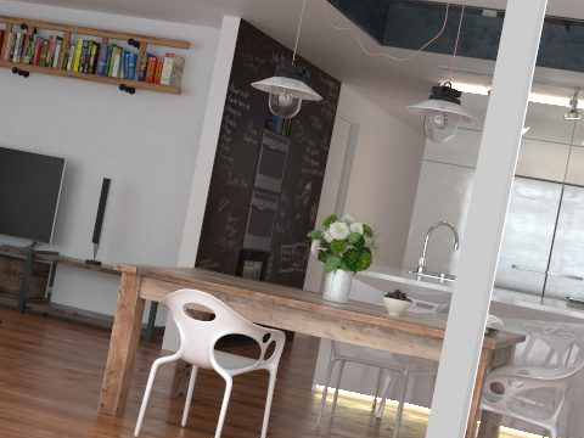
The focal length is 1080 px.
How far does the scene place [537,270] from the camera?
8.59 meters

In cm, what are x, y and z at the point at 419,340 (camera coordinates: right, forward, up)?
(57, 482, -55)

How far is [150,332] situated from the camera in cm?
828

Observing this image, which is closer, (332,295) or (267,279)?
(332,295)

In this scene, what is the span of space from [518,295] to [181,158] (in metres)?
3.02

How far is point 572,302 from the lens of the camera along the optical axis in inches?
282

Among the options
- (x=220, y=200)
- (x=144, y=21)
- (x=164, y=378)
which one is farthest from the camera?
(x=144, y=21)

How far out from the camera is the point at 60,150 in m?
9.10

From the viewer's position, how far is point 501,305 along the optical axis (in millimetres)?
6827

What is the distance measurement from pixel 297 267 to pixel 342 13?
3.43 m

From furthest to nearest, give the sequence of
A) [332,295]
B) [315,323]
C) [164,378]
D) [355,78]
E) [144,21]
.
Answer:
[355,78], [144,21], [164,378], [332,295], [315,323]

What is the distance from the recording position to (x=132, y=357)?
211 inches

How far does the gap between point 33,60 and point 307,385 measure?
364 centimetres

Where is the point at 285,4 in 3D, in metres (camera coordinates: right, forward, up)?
(-0.04, 7.21, 1.42)

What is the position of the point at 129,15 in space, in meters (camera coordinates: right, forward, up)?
(-1.31, 8.90, 1.64)

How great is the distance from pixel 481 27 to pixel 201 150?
2230 millimetres

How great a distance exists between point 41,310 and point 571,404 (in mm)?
4529

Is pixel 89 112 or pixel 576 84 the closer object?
pixel 576 84

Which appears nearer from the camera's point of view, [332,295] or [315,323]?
[315,323]

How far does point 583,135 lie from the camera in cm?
859

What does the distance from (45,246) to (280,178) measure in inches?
79.7

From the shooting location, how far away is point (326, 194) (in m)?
10.8

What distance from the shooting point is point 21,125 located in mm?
9244
